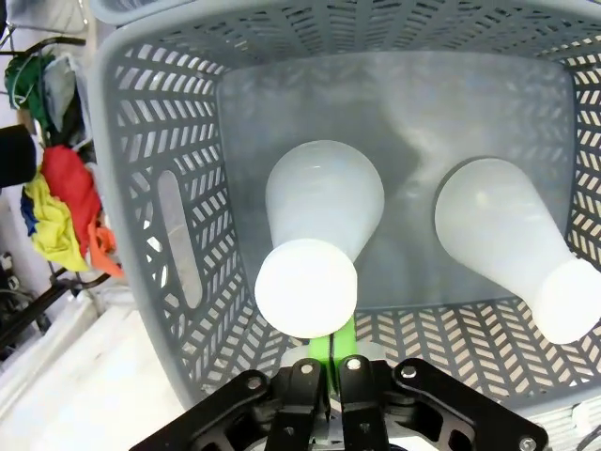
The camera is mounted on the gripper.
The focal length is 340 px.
1. what is distance of the spot at pixel (x=43, y=222) to the camera
A: 49.0 cm
B: 102.9 cm
B
2. Which is farther from the spot the photo was taken from, the spot at pixel (x=45, y=274) or the spot at pixel (x=425, y=142)?
A: the spot at pixel (x=45, y=274)
B: the spot at pixel (x=425, y=142)
A
3. how far apart the spot at pixel (x=45, y=274) and the spot at pixel (x=43, y=222)
A: 66.5 cm
B: 263.5 cm
C: 132.4 cm
A
4. Measure how far the spot at pixel (x=524, y=349) and the spot at pixel (x=401, y=114) are from each other.
A: 19.4 cm
B: 4.1 cm
C: 42.0 cm
D: 8.9 cm
A
5. Judging from the image, how far is the spot at pixel (x=425, y=142) from the spot at pixel (x=417, y=85)?
A: 7.0 cm
B: 4.1 cm
B
6. please estimate depth for the spot at pixel (x=401, y=114)
A: 36.8 cm
B: 22.2 cm
B
7. Range to the spot at pixel (x=595, y=189)?
A: 18.7 cm
B: 7.0 cm
C: 11.5 cm
D: 30.6 cm
A
